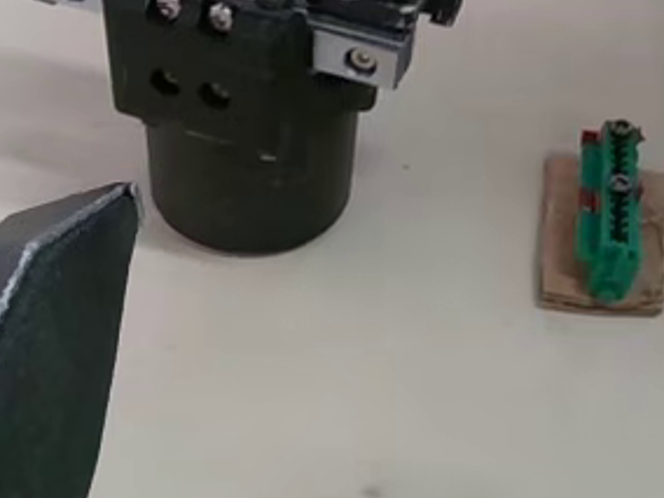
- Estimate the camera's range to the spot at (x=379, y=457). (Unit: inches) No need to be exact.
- Its depth is about 7 in.
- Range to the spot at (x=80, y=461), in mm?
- I'd estimate 86 mm.
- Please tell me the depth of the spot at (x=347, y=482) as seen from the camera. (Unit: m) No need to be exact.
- Roughly 0.17 m from the viewpoint.
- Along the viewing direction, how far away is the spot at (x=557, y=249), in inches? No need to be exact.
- 8 in or so.
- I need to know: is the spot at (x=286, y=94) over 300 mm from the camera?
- no
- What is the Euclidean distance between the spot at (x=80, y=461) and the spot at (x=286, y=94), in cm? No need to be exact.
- I get 10 cm.
